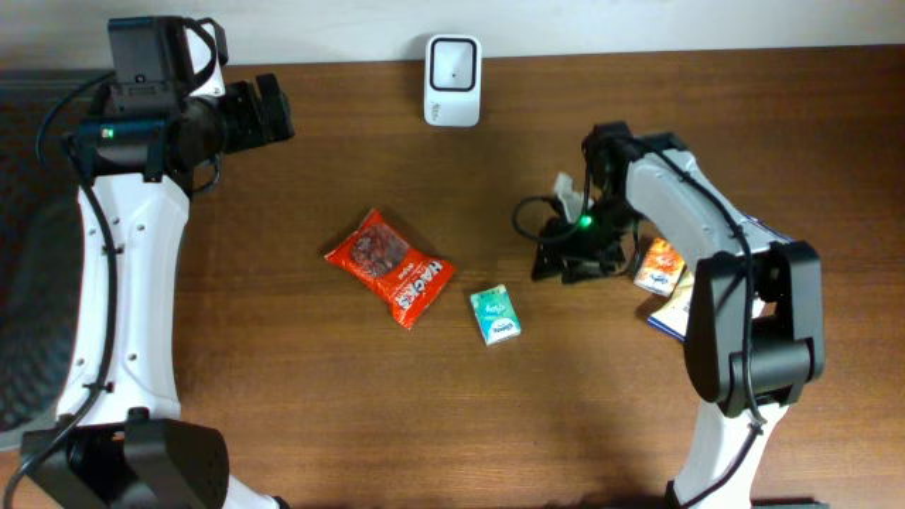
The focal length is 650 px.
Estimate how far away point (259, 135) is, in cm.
65.2
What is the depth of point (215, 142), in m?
0.60
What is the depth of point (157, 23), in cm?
52.0
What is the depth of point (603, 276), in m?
0.84
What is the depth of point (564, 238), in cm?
80.7
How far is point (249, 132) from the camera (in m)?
0.65
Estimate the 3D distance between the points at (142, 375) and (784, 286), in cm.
49.7
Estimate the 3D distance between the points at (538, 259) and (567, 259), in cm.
8.0
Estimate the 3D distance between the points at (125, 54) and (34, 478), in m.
0.32
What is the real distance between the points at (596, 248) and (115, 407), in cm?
55.5
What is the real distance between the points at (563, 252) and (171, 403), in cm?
49.0
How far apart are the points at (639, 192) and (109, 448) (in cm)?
51.8
